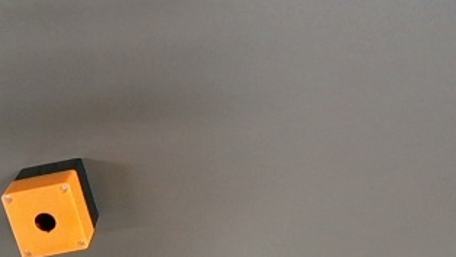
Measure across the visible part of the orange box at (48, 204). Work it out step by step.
True span ≈ 9.8 cm
Edges: (37, 166), (63, 252)
Apparent span = √((63 - 37)² + (252 - 166)²) = 90 px
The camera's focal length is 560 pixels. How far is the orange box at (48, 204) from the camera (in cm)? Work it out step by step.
Depth = focal length · true span / apparent span = 560 · 9.8 / 90 = 61.0 cm
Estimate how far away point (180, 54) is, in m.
0.587
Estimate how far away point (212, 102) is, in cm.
60.3
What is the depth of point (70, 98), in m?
0.600
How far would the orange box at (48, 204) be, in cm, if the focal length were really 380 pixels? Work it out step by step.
Depth = focal length · true span / apparent span = 380 · 9.8 / 90 = 41.4 cm
